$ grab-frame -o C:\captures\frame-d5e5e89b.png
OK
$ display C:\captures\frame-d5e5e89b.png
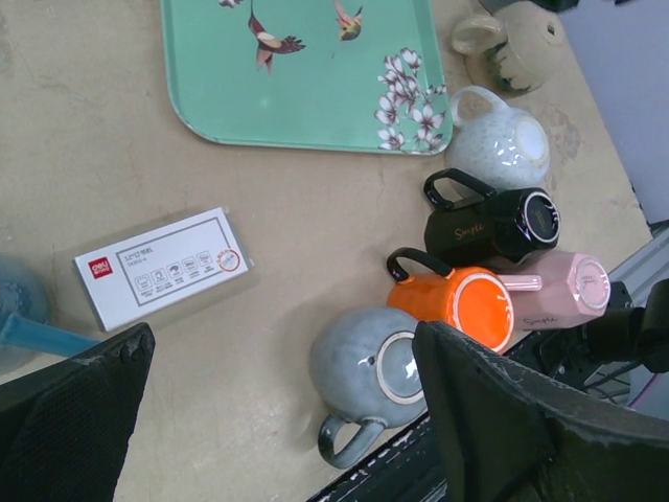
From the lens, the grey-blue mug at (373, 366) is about 32.8 centimeters away.
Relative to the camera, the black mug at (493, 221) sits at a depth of 41.4 centimeters.
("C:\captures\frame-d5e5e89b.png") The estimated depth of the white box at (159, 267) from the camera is 31.8 centimeters.
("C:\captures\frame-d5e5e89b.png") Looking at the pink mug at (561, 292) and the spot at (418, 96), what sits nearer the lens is the pink mug at (561, 292).
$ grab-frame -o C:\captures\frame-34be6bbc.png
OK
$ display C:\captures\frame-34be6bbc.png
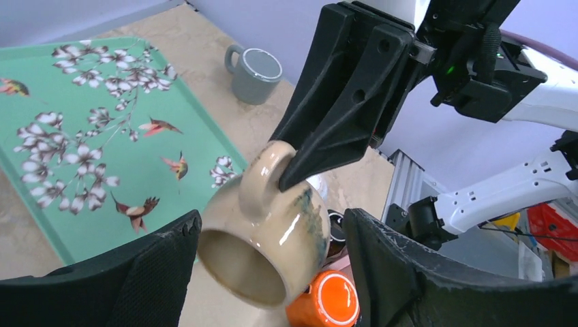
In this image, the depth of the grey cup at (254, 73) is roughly 59.5 centimeters.
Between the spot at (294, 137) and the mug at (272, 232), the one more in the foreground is the mug at (272, 232).
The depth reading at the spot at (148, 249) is 9.5 centimeters.
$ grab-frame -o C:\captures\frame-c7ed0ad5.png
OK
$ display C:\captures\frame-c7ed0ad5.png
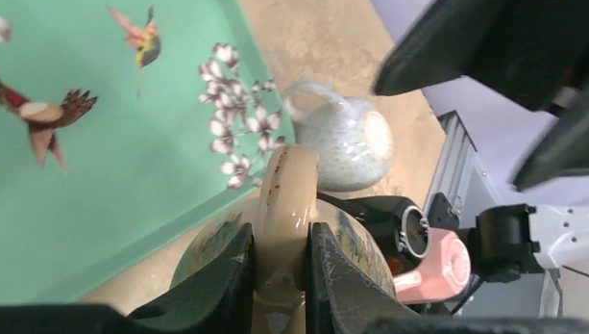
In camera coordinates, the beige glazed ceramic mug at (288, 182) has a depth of 12.8 centimeters.
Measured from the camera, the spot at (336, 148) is 38.7 centimeters away.
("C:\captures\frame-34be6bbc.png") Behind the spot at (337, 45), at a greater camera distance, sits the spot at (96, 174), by 23.5 centimeters.
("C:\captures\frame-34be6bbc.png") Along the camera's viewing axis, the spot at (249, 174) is 17.8 centimeters out.
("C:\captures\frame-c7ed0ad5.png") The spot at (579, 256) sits 43.5 centimeters from the camera.
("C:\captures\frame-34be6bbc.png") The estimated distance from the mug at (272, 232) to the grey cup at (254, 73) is 47.3 centimeters.
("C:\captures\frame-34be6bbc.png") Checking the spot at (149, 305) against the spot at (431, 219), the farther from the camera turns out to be the spot at (431, 219).
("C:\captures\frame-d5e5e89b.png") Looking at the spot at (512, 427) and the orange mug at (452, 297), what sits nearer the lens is the spot at (512, 427).
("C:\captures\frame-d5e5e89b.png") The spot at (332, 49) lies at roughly 46.9 centimeters from the camera.
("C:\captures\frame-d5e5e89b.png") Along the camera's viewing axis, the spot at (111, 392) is 11.4 centimeters out.
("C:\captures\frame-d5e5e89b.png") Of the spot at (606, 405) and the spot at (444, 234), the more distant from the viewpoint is the spot at (444, 234).
